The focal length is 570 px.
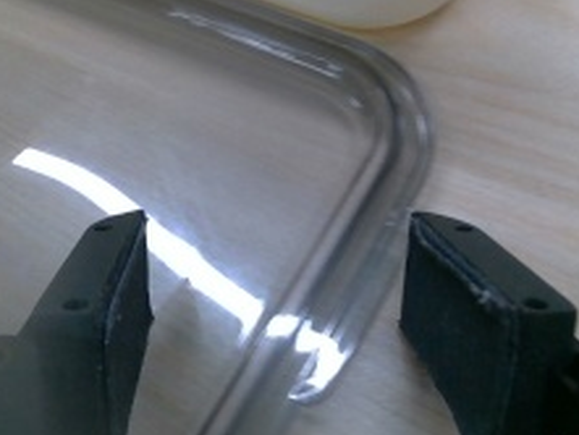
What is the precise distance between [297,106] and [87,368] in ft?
0.286

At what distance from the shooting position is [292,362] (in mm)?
109

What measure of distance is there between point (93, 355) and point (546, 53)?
124mm

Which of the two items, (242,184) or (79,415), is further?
(242,184)

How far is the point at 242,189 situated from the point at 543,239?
0.203 ft

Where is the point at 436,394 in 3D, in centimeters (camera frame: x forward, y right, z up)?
(10.6, 2.6, -3.2)

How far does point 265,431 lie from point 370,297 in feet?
0.107

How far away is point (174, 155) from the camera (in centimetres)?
13.1

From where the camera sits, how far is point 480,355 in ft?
0.247

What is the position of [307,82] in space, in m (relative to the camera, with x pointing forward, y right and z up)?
(0.139, 0.004, 0.033)

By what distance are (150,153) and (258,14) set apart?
0.048m

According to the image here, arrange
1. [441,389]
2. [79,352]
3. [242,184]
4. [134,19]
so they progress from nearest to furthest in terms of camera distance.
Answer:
[79,352]
[441,389]
[242,184]
[134,19]

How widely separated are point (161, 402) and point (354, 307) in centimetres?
4.2

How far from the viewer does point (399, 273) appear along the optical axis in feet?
0.382

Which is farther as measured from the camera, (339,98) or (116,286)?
(339,98)

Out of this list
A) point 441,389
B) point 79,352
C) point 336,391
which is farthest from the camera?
point 336,391

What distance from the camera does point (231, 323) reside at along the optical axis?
113 mm

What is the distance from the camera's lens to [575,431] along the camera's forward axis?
0.070 m

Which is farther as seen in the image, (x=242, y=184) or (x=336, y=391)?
(x=242, y=184)

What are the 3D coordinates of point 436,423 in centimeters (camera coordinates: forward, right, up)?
(10.4, 2.6, -3.6)

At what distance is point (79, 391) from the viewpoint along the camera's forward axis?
0.066m

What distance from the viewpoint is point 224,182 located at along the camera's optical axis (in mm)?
128

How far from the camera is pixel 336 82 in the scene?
0.139 meters
